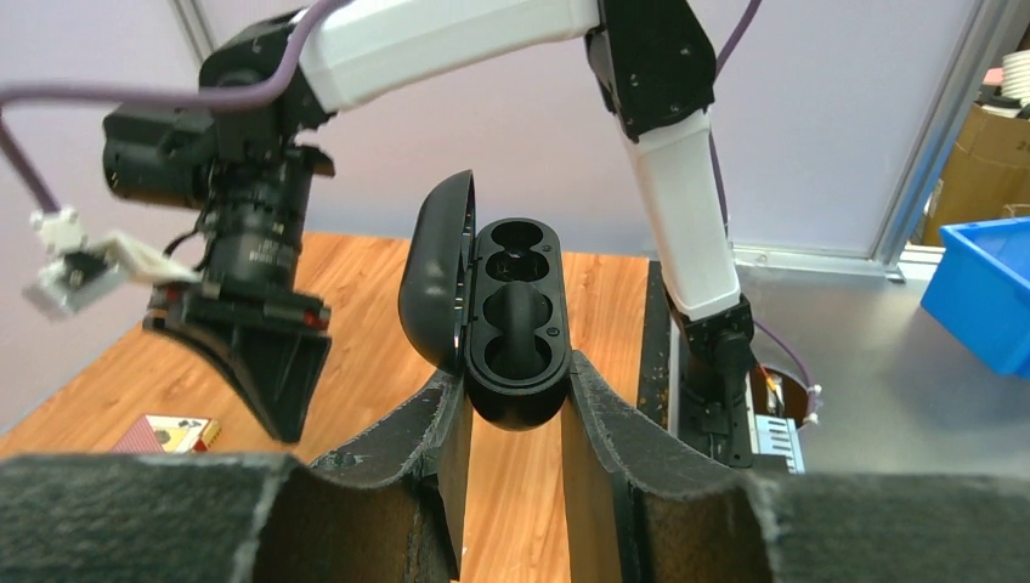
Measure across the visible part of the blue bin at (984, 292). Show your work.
Real size ≈ 15.3 cm
Edges: (975, 222), (975, 354)
Size in pixels = 354 − 222 = 132 px
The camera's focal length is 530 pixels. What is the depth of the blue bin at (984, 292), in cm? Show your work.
Depth = focal length × real size ÷ size in pixels = 530 × 15.3 ÷ 132 = 61.4 cm
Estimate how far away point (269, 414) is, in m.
0.35
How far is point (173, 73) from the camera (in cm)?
76.7
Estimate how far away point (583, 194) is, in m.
0.82
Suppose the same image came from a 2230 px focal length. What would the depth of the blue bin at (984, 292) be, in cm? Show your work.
Depth = focal length × real size ÷ size in pixels = 2230 × 15.3 ÷ 132 = 258.5 cm
